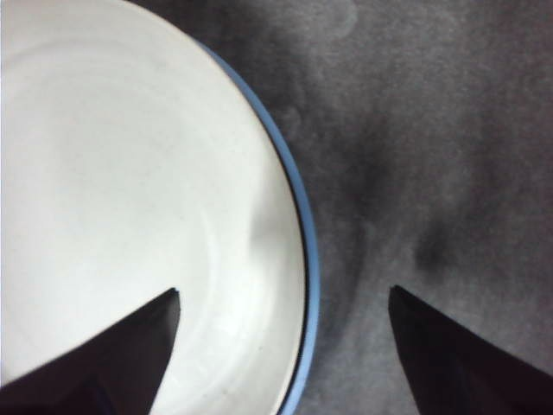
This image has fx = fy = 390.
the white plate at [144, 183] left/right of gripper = Left.
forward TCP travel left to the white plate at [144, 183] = 0.06 m.
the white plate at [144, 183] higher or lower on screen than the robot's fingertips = Higher.
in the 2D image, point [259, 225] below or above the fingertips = Above.
